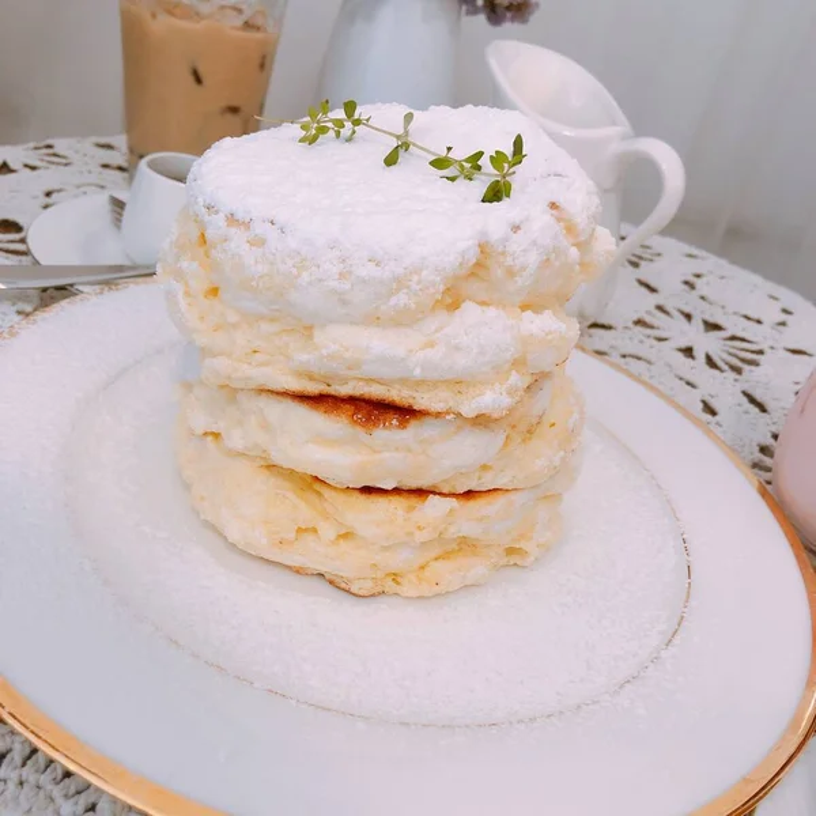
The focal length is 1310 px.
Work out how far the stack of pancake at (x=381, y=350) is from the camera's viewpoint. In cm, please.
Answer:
29.1cm
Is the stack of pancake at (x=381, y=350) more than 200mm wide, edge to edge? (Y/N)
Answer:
N
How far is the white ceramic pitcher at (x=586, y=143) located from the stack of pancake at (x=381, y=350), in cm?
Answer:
19.8cm
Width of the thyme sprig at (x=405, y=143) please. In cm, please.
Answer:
1.2cm
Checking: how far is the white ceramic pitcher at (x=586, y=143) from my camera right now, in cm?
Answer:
45.9cm
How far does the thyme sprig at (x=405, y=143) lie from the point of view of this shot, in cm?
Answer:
32.3cm
